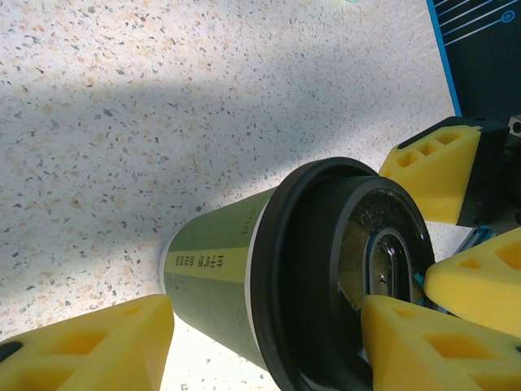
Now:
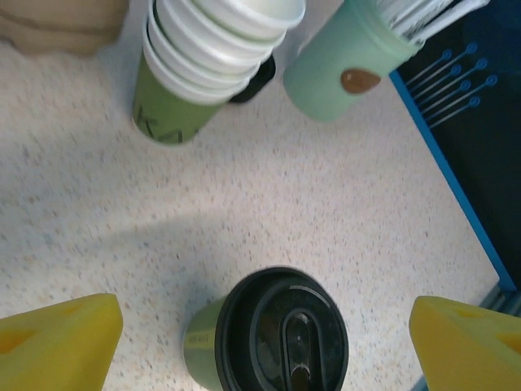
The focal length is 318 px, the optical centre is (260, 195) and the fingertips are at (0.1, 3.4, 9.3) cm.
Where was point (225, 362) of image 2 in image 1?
[276, 310]
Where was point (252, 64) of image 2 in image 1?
out of view
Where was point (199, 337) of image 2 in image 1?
[199, 259]
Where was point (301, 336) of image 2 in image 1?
[384, 273]
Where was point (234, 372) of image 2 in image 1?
[284, 327]
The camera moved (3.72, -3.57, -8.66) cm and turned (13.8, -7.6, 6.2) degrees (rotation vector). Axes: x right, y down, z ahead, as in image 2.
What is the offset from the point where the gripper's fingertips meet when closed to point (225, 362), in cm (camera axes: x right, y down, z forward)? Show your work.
In image 1: (276, 310)
Lens distortion: small
With the camera's turn undone = (276, 310) rotated by (-13.8, 7.6, -6.2) degrees = (343, 405)
Parallax in x = 343 - 225 = 118 px
Pixels from centre = 343 - 260 = 83 px
Depth = (focal length * move right - pixels from centre * move ahead) / parallax = (318 * 3.72 - 83 * (-8.66)) / 118 = (1182.96 - (-718.78)) / 118 = 1901.74 / 118 = 16.1 cm
Right of the camera = (x - centre x) * depth / focal length = (225 - 260) * 16.1 / 318 = -1.8 cm
Down from the camera = (y - centre y) * depth / focal length = (362 - 195) * 16.1 / 318 = 8.5 cm
From the fingertips = (right, down, depth) - fingertips = (-1.8, 8.5, 16.1) - (0.1, 3.4, 9.3) = (-1.9, 5.1, 6.8) cm
Between the fingers? no
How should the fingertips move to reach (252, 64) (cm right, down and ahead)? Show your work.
In image 1: out of view, so can't triangulate
Depth: about 21.4 cm
Right of the camera = (x - centre x) * depth / focal length = (252 - 260) * 21.4 / 318 = -0.5 cm
Down from the camera = (y - centre y) * depth / focal length = (64 - 195) * 21.4 / 318 = -8.8 cm
From the fingertips = (right, down, depth) - fingertips = (-0.5, -8.8, 21.4) - (0.1, 3.4, 9.3) = (-0.6, -12.2, 12.1) cm
Between the fingers? no
